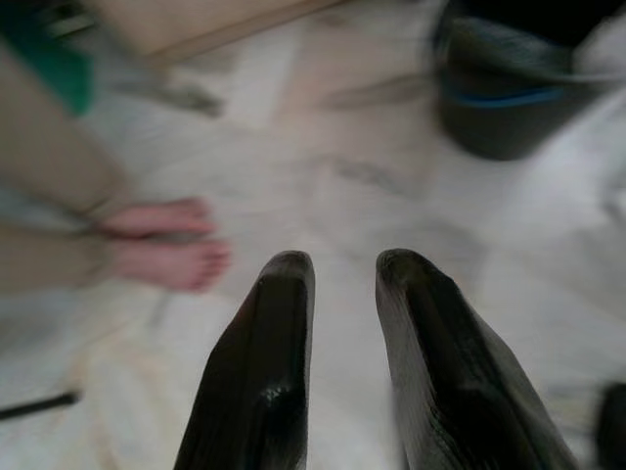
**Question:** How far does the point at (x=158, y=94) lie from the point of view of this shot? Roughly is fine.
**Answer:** 84 cm

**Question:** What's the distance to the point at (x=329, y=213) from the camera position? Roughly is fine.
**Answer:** 76 cm

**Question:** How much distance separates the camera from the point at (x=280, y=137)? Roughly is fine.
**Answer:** 79 cm

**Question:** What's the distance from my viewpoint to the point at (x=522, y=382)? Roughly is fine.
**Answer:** 6 cm

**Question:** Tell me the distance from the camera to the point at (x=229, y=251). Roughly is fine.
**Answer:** 76 cm

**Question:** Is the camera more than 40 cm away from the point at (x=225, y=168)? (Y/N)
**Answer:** Y

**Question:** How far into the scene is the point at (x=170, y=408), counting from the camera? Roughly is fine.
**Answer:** 69 cm

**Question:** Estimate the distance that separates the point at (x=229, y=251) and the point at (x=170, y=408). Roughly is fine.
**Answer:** 29 cm

